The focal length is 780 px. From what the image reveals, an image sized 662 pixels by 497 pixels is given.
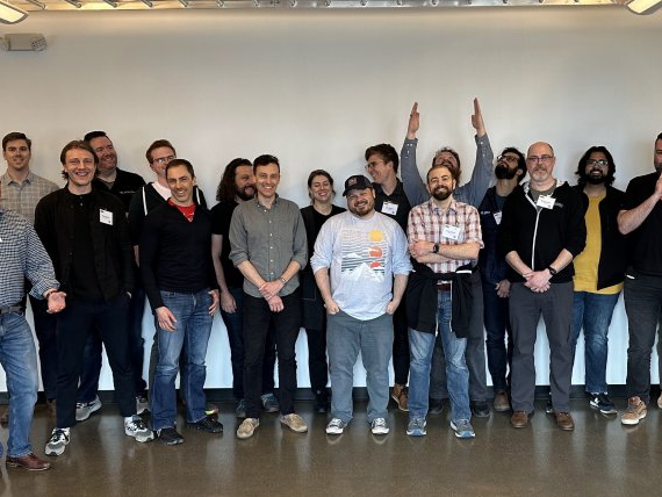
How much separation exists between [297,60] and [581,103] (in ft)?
6.91

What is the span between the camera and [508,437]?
4.81m

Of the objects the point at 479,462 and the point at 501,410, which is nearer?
the point at 479,462

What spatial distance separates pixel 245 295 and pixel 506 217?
69.0 inches

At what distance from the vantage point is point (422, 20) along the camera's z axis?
18.8ft

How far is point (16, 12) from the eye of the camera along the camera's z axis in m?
4.92

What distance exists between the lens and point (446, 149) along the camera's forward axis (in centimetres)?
518

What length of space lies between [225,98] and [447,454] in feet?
9.99

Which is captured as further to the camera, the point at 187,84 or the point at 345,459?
the point at 187,84

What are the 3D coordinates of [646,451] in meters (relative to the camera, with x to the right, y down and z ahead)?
(1.89, 1.22, 4.49)

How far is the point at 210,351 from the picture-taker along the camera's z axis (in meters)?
5.87

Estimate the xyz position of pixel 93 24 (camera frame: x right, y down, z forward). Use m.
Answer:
(-1.72, -1.63, 5.90)

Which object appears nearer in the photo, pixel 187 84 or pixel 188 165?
pixel 188 165

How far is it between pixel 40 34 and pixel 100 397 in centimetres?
270

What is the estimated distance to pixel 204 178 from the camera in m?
5.89

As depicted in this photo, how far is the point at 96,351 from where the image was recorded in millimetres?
5346

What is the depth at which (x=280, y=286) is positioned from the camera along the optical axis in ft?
15.9

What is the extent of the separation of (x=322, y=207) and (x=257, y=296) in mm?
811

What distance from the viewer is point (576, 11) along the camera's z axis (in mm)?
5669

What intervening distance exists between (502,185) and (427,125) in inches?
31.1

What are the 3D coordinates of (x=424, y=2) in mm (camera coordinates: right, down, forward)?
(633, -1642, 5260)
